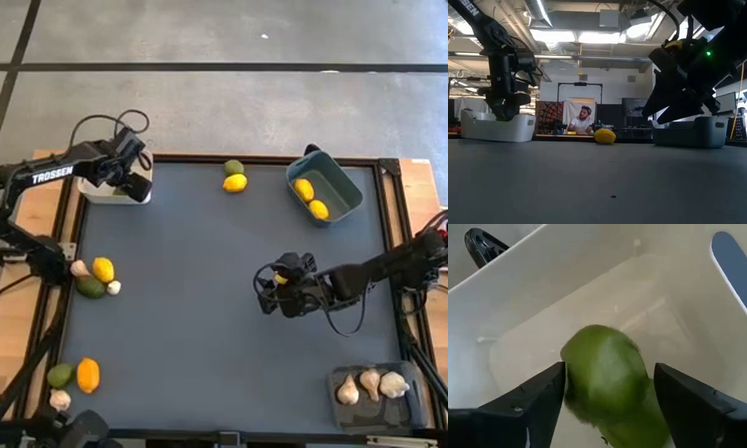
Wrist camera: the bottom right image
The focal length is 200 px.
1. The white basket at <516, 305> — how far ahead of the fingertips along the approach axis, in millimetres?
47mm
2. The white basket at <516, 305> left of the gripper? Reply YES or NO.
YES
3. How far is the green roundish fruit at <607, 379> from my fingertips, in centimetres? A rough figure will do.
1cm
